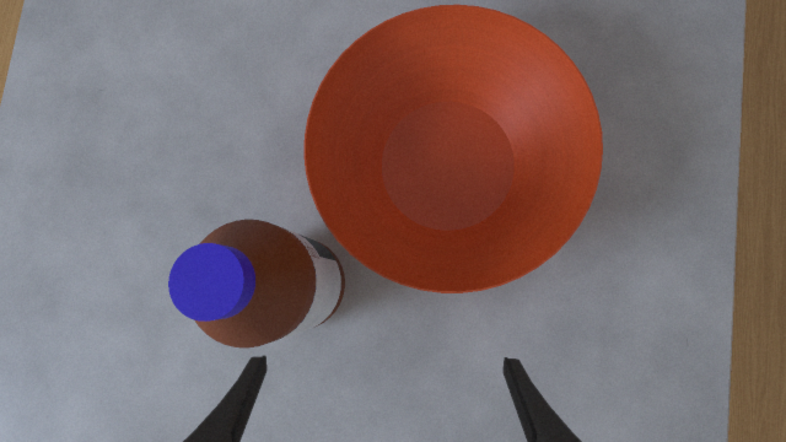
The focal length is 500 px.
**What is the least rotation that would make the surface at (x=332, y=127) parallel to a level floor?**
54°

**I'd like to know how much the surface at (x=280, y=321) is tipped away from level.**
58°

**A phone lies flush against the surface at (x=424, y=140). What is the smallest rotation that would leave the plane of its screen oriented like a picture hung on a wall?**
90°

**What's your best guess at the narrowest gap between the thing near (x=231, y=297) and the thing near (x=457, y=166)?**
12 mm

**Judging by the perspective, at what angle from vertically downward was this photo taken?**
9°

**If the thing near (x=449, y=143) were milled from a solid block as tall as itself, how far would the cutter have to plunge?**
50 mm

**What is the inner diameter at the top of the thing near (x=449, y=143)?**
164 mm

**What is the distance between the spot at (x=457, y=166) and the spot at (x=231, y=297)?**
184 mm

